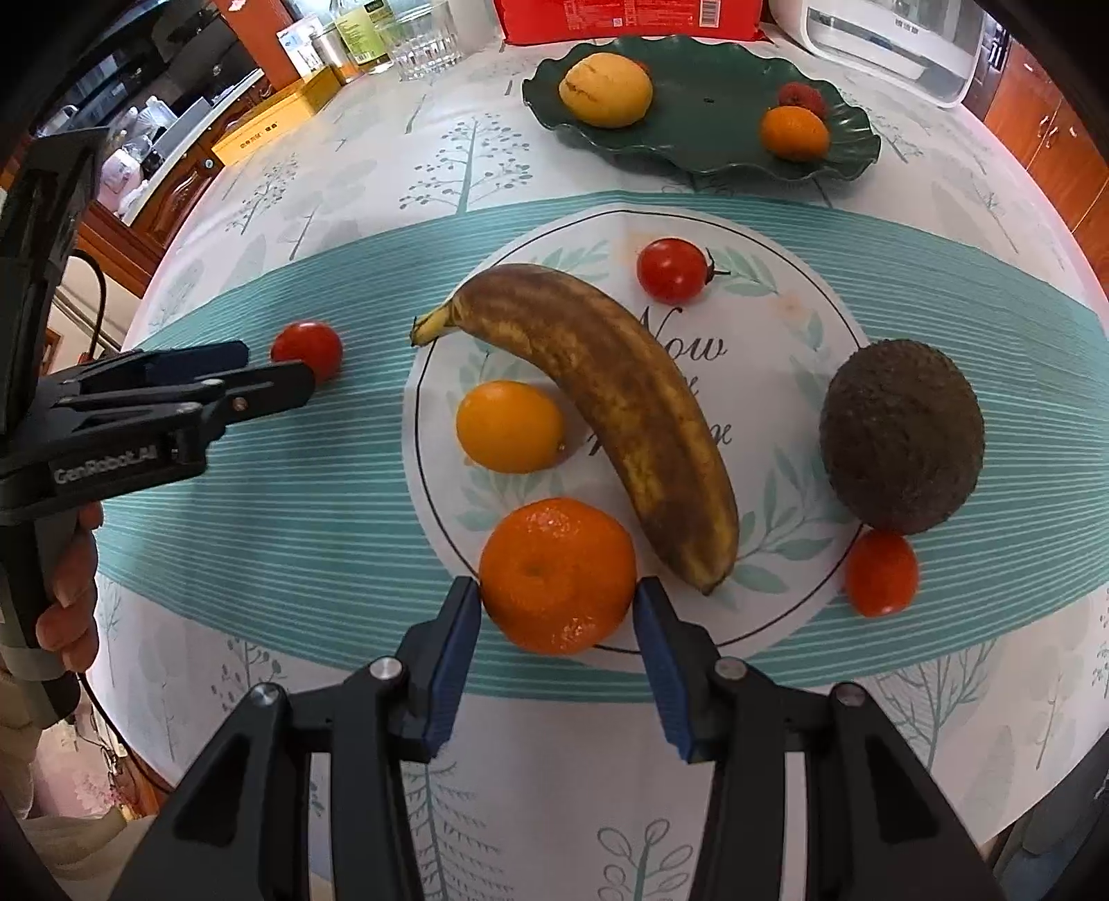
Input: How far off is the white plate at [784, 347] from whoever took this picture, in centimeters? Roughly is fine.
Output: The distance from the camera to the white plate at [784, 347] is 15 cm.
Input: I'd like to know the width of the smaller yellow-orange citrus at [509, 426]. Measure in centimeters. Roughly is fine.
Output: From the image, the width of the smaller yellow-orange citrus at [509, 426] is estimated at 4 cm.
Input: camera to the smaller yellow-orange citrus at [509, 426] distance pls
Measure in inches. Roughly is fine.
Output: The camera sees the smaller yellow-orange citrus at [509, 426] at a depth of 5 in.
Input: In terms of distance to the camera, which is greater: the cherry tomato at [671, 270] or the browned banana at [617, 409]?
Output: Checking the cherry tomato at [671, 270] against the browned banana at [617, 409], the farther from the camera turns out to be the cherry tomato.
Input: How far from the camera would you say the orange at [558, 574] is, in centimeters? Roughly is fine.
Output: From where the picture was taken, the orange at [558, 574] is about 11 cm away.
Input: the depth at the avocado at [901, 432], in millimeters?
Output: The z-distance from the camera to the avocado at [901, 432] is 84 mm.
